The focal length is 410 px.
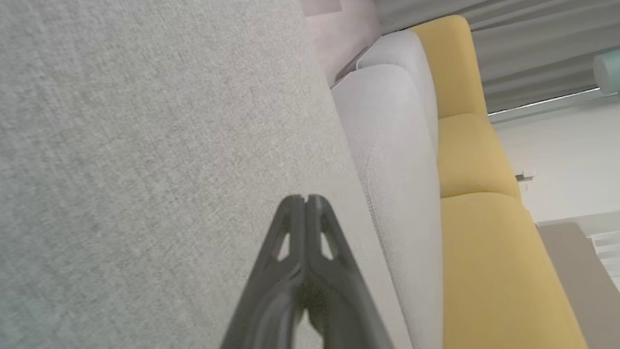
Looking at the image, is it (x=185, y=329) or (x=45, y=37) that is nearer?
(x=45, y=37)

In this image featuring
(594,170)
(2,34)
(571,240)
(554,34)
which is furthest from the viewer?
(554,34)

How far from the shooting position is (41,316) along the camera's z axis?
4.33 inches

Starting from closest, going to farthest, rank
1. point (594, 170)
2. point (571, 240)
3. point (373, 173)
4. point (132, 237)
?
point (132, 237)
point (373, 173)
point (571, 240)
point (594, 170)

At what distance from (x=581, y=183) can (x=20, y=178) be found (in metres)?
2.434

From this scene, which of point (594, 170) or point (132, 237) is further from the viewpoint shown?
point (594, 170)

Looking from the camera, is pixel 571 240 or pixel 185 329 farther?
pixel 571 240

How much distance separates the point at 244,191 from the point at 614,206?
2.123 meters

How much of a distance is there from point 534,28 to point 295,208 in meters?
3.774

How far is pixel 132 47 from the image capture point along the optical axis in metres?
0.155

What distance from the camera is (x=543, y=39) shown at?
3.227 m

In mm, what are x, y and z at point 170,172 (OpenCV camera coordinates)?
(-56, -1, 161)

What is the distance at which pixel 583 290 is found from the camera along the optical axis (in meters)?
1.452

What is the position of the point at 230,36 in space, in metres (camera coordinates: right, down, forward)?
(-0.044, -0.077, 0.224)

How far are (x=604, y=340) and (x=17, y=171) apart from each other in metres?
1.584

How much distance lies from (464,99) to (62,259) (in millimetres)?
2865

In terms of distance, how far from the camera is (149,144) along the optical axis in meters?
0.154

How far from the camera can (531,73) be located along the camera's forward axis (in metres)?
3.346

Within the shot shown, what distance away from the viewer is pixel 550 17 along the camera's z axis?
3155mm

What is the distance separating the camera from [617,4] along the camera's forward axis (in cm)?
301.6

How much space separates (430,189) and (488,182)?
0.714 metres

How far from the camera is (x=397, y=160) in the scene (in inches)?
31.99

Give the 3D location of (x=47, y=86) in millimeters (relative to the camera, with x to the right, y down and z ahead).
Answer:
(-81, -27, 122)
